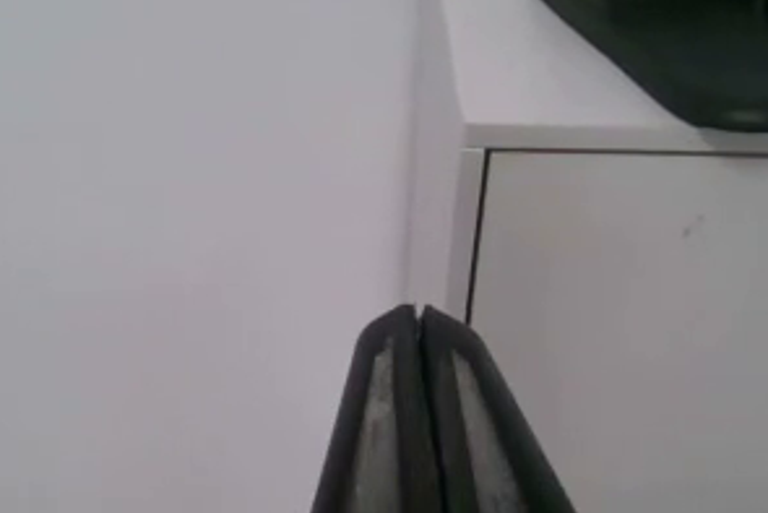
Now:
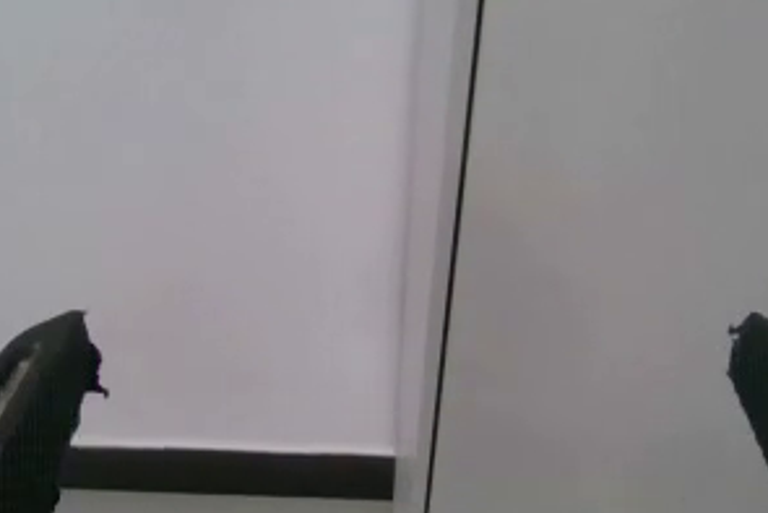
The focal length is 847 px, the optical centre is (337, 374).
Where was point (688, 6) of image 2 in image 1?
[668, 340]
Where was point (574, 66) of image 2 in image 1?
[557, 386]
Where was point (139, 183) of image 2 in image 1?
[134, 347]
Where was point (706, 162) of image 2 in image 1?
[687, 453]
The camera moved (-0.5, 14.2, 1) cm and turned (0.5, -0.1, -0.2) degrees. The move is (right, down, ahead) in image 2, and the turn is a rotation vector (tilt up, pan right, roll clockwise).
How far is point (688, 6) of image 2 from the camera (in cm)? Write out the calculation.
In image 1: (668, 340)
Lens distortion: small
Without the rotation = (668, 340) rotated by (-0.5, 0.1, 0.2) degrees = (670, 349)
Disparity in y = 349 − 6 = 343 px
Pixels from centre = 349 − 374 = -25 px
Depth = (focal length × move down − pixels from centre × move ahead) ÷ disparity = (847 × 14.2 − (-25) × 1) ÷ 343 = (12027.4 − (-25)) ÷ 343 = 12052.4 ÷ 343 = 35.1 cm
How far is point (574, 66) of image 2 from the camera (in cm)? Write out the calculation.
In image 1: (557, 386)
Lens distortion: small
Without the rotation = (557, 386) rotated by (-0.5, 0.1, 0.2) degrees = (559, 394)
Disparity in y = 394 − 66 = 328 px
Pixels from centre = 394 − 374 = 20 px
Depth = (focal length × move down − pixels from centre × move ahead) ÷ disparity = (847 × 14.2 − 20 × 1) ÷ 328 = (12027.4 − 20) ÷ 328 = 12007.4 ÷ 328 = 36.6 cm
